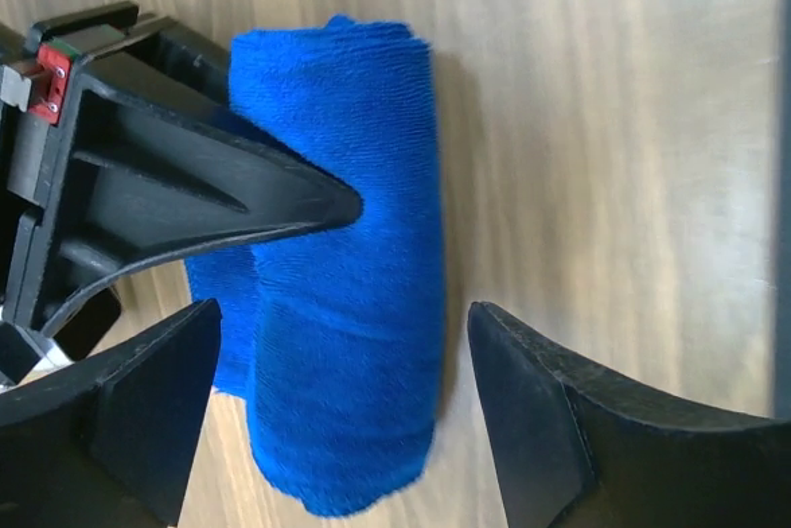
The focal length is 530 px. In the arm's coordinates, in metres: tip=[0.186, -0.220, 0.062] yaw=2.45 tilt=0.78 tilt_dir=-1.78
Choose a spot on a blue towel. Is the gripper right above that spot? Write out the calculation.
Blue towel: at (361, 259)
Going straight down, the gripper lands at: (361, 298)
Gap right in the image: about -0.001 m
Gap up in the image: about 0.012 m
Image right, in the arm's axes = (cos(yaw), sin(yaw)) = (cos(2.45), sin(2.45)) = (-0.770, 0.638)
Image up, in the arm's axes = (-sin(yaw), cos(yaw)) = (-0.638, -0.770)
Move = gap right * image right + gap up * image up = -0.001 * (-0.770, 0.638) + 0.012 * (-0.638, -0.770) = (-0.007, -0.010) m
Goal = tip + move = (0.186, -0.220) + (-0.007, -0.010) = (0.179, -0.230) m
Distance to move = sqrt((-0.007)^2 + (-0.010)^2) = 0.012 m
Lined up (within 0.02 m)? 0.012 < 0.02, so yes
